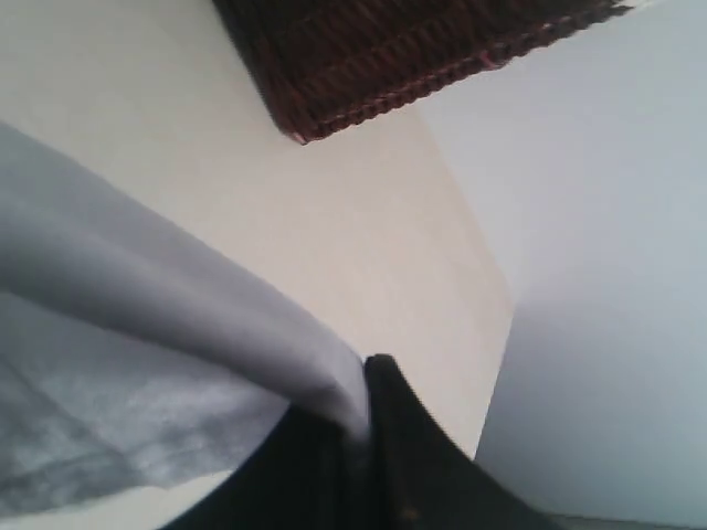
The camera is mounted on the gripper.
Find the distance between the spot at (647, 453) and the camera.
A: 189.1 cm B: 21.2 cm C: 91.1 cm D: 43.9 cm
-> C
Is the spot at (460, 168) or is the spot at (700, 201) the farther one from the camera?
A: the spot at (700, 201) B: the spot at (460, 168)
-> B
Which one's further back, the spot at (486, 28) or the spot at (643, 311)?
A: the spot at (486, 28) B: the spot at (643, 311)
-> B
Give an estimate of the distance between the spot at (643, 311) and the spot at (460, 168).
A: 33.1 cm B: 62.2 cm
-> A
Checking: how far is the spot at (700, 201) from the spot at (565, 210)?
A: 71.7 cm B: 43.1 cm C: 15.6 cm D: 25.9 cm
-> C
